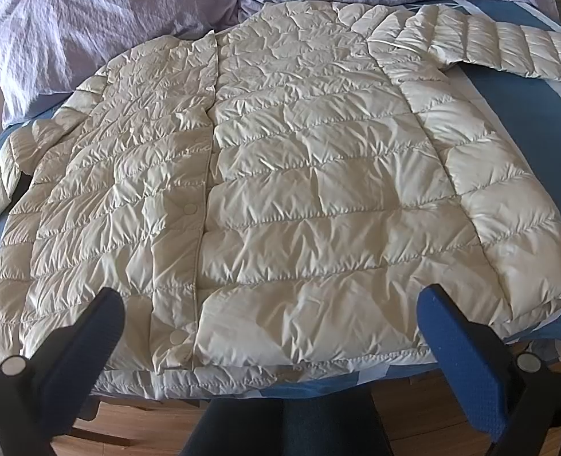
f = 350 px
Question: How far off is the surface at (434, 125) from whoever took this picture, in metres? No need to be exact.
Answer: 0.26

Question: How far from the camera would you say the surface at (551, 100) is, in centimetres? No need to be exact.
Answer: 28

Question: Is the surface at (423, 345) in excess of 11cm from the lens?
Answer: yes

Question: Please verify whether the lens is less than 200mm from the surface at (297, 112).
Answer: no

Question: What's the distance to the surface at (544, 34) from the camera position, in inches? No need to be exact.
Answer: 13

